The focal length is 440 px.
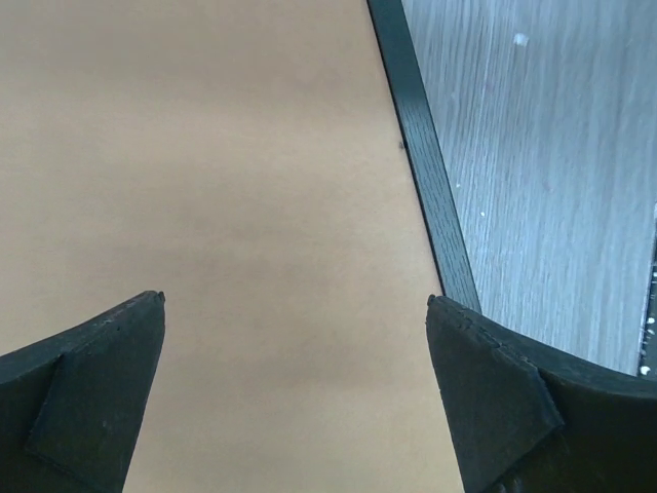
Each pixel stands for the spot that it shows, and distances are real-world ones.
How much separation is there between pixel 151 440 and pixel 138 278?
10.1cm

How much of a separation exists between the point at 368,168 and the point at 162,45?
146mm

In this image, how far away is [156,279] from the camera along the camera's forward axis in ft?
0.865

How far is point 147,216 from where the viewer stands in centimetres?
26.2

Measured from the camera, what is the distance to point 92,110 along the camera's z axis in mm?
263

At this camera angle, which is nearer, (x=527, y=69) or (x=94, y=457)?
(x=94, y=457)

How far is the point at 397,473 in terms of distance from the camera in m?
0.282

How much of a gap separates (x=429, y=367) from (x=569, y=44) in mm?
213

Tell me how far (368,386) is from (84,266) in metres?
0.189

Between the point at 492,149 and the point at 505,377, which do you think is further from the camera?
the point at 492,149

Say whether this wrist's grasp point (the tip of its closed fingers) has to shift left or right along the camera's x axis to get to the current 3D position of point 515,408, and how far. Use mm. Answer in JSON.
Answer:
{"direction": "right", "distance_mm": 49}

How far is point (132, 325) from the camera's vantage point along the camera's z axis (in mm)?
118

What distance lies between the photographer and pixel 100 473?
9.8 cm

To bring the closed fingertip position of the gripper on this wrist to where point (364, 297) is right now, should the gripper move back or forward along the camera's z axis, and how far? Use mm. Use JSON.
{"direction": "forward", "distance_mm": 118}

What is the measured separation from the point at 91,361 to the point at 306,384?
0.621 ft

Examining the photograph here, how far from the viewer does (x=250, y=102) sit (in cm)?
26.2

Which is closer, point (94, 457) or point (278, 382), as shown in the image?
point (94, 457)

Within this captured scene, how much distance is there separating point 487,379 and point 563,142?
22.5 centimetres

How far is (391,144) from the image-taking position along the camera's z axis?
0.265 metres

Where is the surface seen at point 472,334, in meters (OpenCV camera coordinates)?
(0.035, 0.022, 0.111)

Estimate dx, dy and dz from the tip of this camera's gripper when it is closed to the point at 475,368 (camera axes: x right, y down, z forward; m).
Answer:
(0.047, 0.011, -0.039)

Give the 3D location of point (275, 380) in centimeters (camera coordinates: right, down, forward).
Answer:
(-3.3, 8.2, 26.8)

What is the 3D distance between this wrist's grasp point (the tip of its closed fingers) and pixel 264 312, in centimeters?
12.2

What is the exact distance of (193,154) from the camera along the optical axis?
0.859 feet

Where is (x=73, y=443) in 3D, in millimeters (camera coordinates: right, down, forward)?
(-52, 40, 87)
